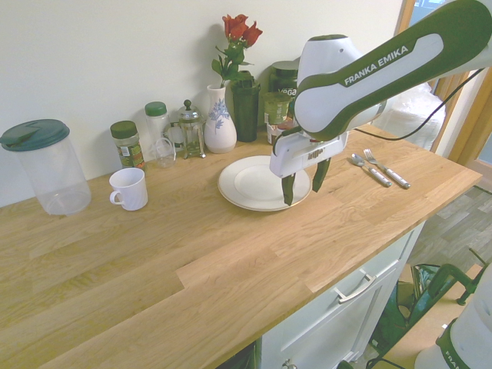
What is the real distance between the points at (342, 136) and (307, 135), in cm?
11.9
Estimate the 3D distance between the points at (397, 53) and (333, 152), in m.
0.341
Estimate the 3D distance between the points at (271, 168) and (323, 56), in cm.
22.7
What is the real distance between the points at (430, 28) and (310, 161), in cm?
34.9
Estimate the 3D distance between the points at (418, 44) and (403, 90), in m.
0.050
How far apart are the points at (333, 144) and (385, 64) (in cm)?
31.0
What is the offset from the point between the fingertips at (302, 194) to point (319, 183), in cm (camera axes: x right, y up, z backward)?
4.0, 2.8, 0.3
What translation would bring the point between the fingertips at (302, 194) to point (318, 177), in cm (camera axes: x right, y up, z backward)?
3.7, 4.0, 0.7
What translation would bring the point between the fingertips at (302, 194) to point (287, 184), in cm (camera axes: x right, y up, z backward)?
-4.4, 2.6, 6.3
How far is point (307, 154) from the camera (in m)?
0.626
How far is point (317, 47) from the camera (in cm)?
50.3
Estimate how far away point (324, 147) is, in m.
0.645
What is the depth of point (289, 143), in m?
0.578
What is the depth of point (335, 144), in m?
0.665
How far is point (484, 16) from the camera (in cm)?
29.1
